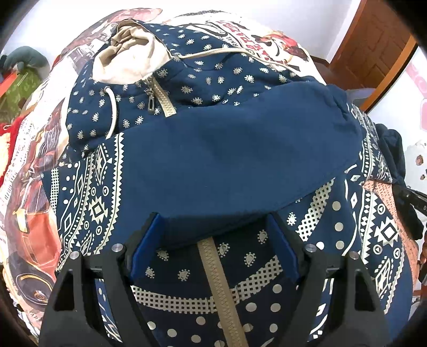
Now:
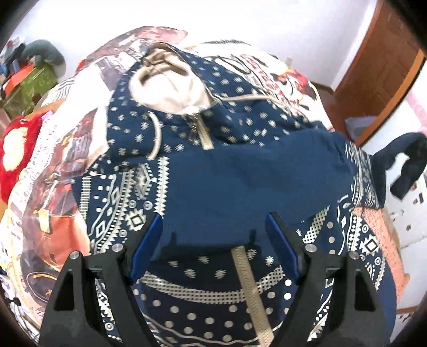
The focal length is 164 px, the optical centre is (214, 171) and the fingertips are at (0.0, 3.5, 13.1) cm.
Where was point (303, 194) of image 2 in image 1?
[296, 164]
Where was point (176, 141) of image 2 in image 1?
[136, 114]
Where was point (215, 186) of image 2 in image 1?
[175, 161]
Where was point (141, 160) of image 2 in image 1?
[100, 141]
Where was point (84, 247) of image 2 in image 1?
[58, 243]
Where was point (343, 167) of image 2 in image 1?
[347, 126]
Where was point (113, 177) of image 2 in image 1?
[78, 164]
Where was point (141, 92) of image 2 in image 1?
[99, 70]
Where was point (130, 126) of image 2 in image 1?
[88, 106]
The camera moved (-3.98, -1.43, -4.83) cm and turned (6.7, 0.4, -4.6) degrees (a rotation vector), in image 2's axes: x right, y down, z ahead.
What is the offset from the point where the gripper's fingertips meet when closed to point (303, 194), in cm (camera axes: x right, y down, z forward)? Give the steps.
In image 1: (296, 164)
Lens distortion: too large to triangulate
Depth by eye ~ 18.6 cm
Right of the camera ~ 11.5 cm
Down from the camera ~ 2.9 cm
From the fingertips = (right, down, depth) - fingertips = (11.5, 2.9, 18.6) - (0.0, 3.5, 13.1) = (11.5, -0.6, 5.5) cm
Between the fingers? no
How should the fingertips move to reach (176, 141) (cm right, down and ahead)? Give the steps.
In image 1: (136, 114)
Lens distortion: too large to triangulate
Depth by eye ~ 23.8 cm
Right of the camera ~ -5.6 cm
Down from the camera ~ -4.5 cm
From the fingertips = (right, down, depth) - fingertips = (-5.6, -4.5, 23.8) - (0.0, 3.5, 13.1) = (-5.6, -8.0, 10.7) cm
Between the fingers? no
